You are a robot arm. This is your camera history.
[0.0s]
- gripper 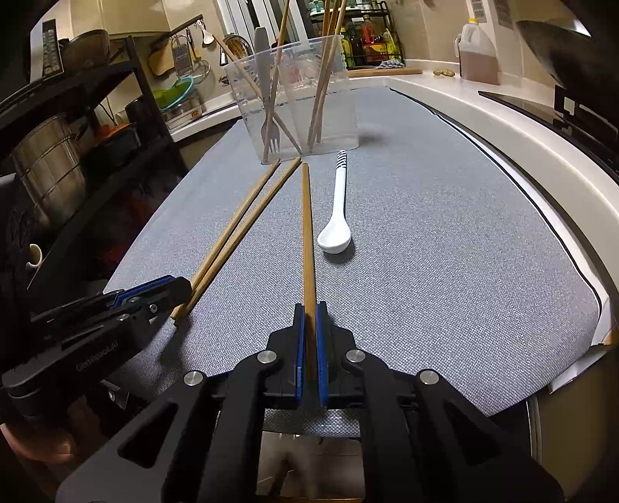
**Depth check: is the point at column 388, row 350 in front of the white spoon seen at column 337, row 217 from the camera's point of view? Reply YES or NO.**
YES

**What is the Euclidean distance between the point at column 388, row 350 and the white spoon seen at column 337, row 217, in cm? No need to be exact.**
~11 centimeters

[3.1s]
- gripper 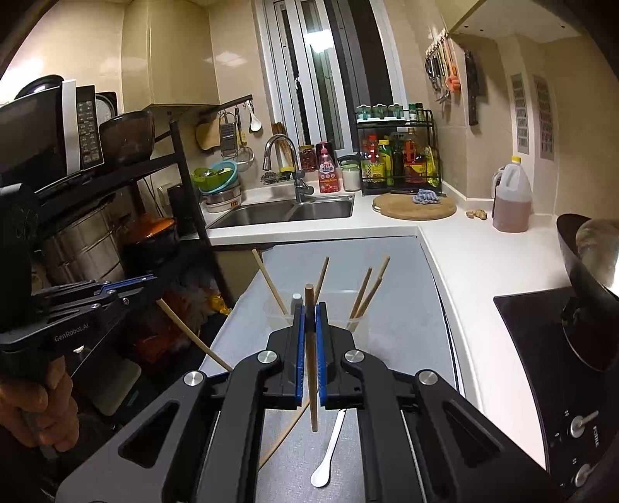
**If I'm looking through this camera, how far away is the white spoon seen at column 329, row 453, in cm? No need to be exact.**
~24 centimeters

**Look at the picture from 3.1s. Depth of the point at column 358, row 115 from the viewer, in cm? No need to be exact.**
~98 centimeters

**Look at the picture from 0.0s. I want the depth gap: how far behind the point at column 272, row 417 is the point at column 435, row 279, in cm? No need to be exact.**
~3 centimeters

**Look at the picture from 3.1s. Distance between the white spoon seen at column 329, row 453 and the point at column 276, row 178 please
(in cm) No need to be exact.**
~117 centimeters

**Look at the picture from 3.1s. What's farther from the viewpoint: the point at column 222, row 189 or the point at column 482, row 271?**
the point at column 222, row 189

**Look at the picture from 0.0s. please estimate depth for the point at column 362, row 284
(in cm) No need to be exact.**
~14 centimeters

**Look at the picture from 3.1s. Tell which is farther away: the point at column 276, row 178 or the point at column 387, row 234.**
the point at column 276, row 178

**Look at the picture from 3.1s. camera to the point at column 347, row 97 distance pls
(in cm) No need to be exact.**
~112 centimeters

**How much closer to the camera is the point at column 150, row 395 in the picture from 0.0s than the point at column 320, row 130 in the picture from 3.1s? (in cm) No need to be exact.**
115 centimeters

